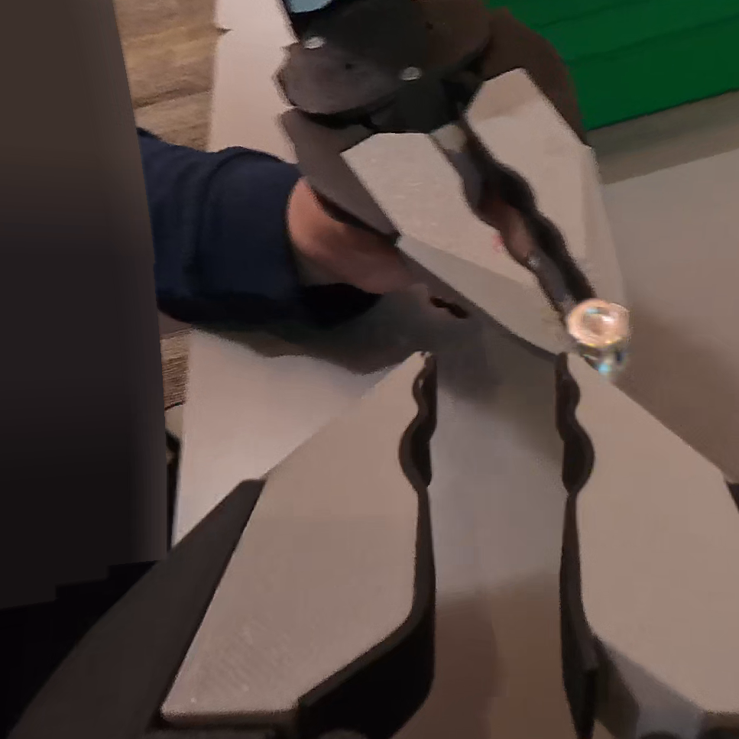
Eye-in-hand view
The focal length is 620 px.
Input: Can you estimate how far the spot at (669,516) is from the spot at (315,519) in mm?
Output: 50
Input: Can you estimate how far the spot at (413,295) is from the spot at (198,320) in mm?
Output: 128
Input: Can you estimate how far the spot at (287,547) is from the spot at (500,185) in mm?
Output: 147
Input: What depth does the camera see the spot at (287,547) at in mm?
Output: 85
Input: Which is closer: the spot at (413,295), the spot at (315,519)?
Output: spot at (315,519)
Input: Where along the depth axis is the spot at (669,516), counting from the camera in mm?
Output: 79
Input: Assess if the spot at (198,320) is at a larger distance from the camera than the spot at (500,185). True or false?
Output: true
